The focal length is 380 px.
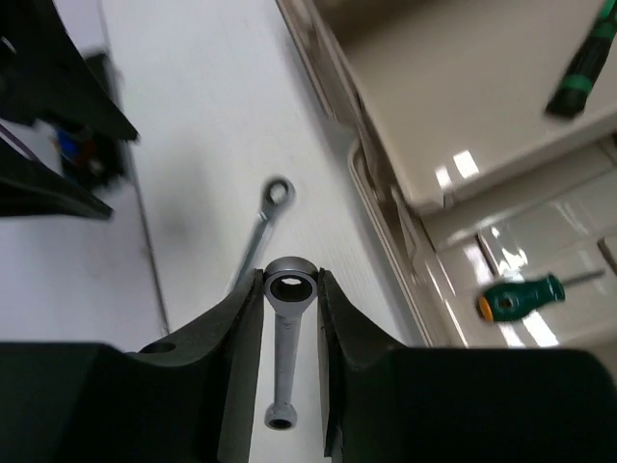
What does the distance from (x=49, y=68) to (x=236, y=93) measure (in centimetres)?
26.0

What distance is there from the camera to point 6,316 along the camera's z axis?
0.526 meters

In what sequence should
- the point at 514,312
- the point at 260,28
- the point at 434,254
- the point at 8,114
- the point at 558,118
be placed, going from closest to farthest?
the point at 558,118, the point at 8,114, the point at 514,312, the point at 434,254, the point at 260,28

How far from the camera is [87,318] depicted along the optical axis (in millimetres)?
475

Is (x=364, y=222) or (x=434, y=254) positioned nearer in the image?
(x=434, y=254)

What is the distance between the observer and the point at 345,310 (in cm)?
10.3

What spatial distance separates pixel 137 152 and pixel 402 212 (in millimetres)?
396

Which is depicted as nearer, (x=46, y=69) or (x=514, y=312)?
(x=46, y=69)

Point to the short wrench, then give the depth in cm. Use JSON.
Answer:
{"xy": [281, 358], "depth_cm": 18.5}

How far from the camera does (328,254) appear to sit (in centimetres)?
38.7

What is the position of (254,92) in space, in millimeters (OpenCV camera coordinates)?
(-65, -175, 453)

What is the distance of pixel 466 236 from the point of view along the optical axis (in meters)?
0.340

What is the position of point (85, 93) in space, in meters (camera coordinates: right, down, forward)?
(-0.143, -0.093, 0.240)

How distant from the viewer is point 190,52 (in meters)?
0.499

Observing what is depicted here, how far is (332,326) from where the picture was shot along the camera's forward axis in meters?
0.092

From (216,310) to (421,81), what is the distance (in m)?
0.220

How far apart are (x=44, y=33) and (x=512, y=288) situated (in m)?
0.355

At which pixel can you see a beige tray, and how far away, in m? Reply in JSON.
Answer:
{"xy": [463, 87], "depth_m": 0.246}

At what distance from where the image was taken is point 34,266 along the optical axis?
0.525 m
